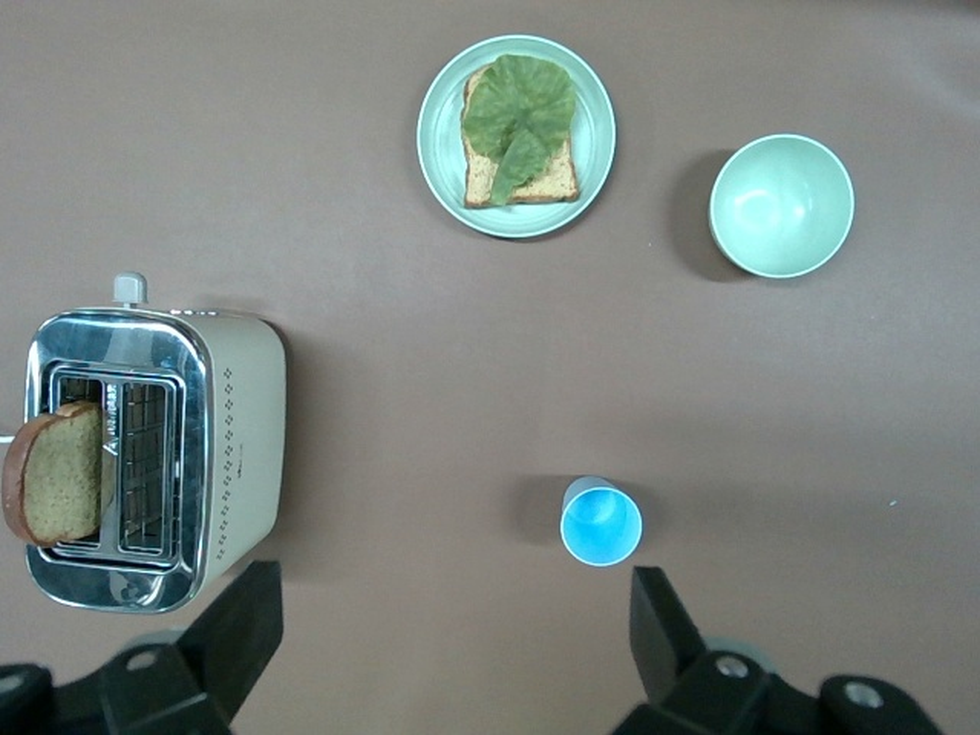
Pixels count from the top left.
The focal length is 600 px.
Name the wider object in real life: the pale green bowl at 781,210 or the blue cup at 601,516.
The pale green bowl.
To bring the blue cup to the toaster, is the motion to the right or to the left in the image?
Left.
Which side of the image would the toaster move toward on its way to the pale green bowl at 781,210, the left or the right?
Right.
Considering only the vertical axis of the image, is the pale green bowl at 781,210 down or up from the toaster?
Up.
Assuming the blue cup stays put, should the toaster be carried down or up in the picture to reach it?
Down.
